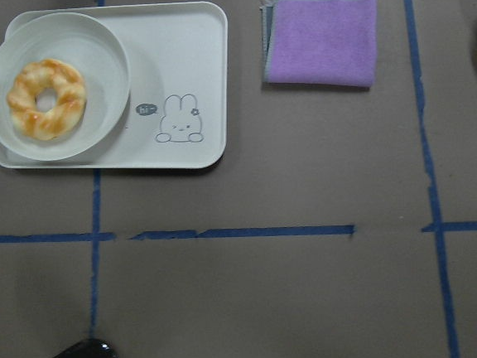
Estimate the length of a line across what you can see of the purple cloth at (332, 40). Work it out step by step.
Physical size ~ 13.4 cm
Edge pixels: (262, 40), (376, 40)
Apparent size = 376 - 262 = 114 px
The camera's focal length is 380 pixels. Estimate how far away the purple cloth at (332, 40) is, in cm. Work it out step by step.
Distance = focal length * physical size / apparent size = 380 * 13.4 / 114 = 44.7 cm
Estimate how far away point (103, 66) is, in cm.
50.2
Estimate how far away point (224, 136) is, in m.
0.461
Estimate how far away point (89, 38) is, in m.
0.508
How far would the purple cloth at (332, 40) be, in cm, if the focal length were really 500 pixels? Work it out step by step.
Distance = focal length * physical size / apparent size = 500 * 13.4 / 114 = 58.8 cm
